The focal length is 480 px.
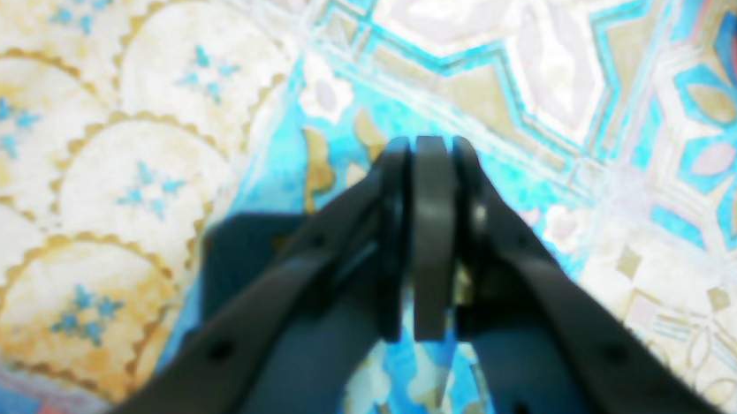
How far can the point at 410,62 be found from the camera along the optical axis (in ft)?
0.481

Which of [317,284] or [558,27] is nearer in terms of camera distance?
[317,284]

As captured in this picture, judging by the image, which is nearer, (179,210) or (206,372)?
(206,372)

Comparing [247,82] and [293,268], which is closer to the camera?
[293,268]

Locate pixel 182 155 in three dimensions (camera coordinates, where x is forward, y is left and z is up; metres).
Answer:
(0.141, 0.051, 0.014)

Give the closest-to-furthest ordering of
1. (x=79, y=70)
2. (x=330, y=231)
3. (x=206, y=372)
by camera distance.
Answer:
(x=206, y=372) < (x=330, y=231) < (x=79, y=70)

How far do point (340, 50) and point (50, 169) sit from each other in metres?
0.084

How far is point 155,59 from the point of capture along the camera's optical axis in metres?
0.139

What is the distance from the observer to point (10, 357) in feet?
0.454

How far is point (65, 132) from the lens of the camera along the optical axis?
13.8 cm

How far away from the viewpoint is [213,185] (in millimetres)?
142

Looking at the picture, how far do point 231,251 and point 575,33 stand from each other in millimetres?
129

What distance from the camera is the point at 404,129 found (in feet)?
0.483

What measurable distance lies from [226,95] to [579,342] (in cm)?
11.6

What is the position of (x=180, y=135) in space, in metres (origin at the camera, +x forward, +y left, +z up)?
(0.141, 0.051, 0.020)

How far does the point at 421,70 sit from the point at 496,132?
3.1 cm

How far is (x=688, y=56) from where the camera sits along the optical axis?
157 mm

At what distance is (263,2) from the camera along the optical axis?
5.58 inches

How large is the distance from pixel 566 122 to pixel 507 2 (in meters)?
0.044

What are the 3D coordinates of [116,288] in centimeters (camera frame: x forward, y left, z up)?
(14.0, 6.8, -2.2)

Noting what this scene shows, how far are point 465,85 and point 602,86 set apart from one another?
49 mm

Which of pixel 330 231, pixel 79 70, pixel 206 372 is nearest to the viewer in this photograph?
pixel 206 372

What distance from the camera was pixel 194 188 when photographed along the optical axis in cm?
14.2
